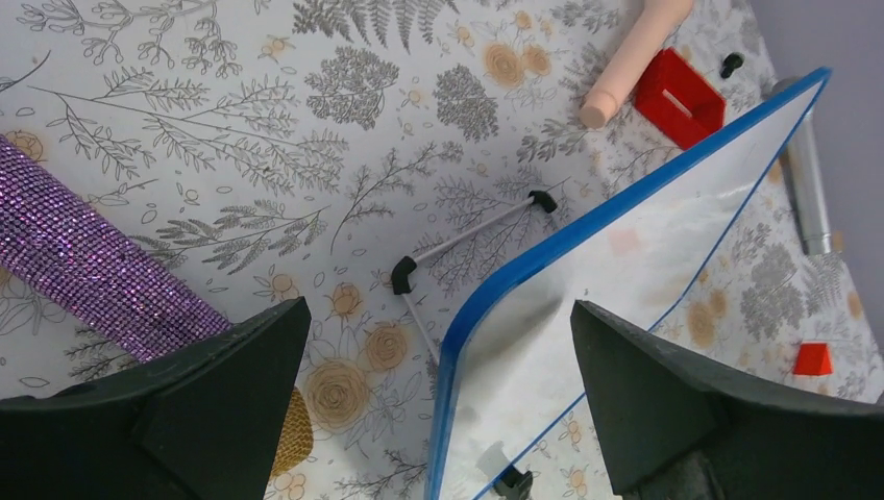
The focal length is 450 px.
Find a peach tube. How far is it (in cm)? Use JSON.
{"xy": [621, 77], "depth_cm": 40.4}
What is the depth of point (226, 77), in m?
0.263
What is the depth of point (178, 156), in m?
0.243
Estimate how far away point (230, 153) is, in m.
0.256
